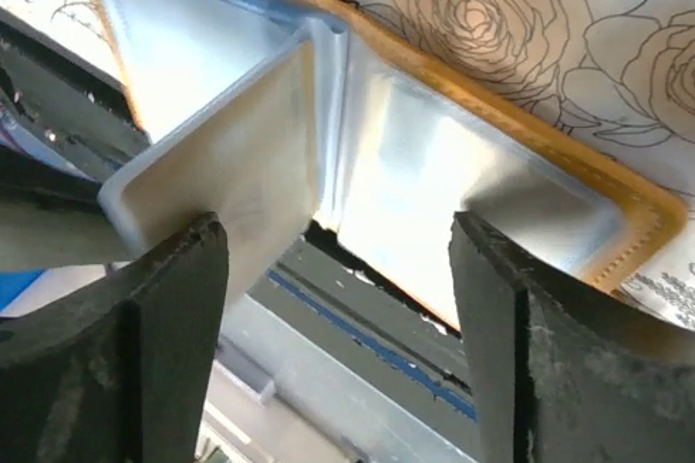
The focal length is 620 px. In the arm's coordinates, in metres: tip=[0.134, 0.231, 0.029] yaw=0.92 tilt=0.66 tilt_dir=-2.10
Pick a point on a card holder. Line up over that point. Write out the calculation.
Card holder: pixel (307, 121)
Going straight down, the gripper lands at: (393, 161)
Gap right in the picture: about -0.022 m
Gap up in the picture: about 0.009 m
Picture right, in the arm's axes = (cos(yaw), sin(yaw)) = (cos(0.92), sin(0.92)) = (0.606, 0.796)
Picture up, in the arm's axes = (-sin(yaw), cos(yaw)) = (-0.796, 0.606)
Move = gap right * picture right + gap up * picture up = -0.022 * (0.606, 0.796) + 0.009 * (-0.796, 0.606) = (-0.020, -0.012) m
Goal = tip + move = (0.134, 0.231) + (-0.020, -0.012) = (0.114, 0.219) m
Distance to move = sqrt((-0.020)^2 + (-0.012)^2) = 0.023 m
Lined up before the move (within 0.02 m)? 0.023 >= 0.02, so no
